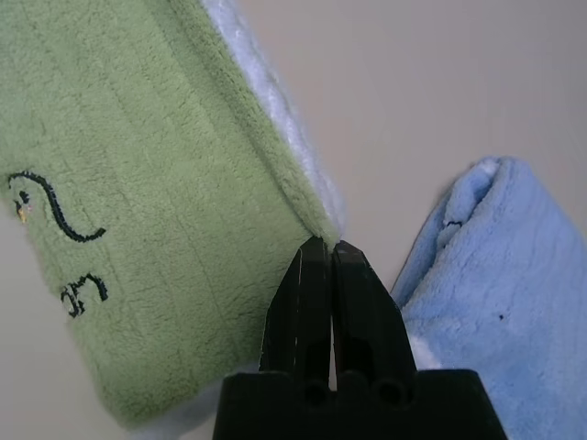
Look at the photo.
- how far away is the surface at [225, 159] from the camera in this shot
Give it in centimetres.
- 14.2cm
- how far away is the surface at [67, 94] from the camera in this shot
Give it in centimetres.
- 12.9cm
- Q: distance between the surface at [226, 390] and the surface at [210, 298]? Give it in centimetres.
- 7.1cm
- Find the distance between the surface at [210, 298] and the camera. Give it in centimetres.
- 13.1cm
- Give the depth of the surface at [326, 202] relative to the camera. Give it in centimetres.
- 14.3cm
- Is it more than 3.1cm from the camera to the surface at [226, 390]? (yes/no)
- Yes
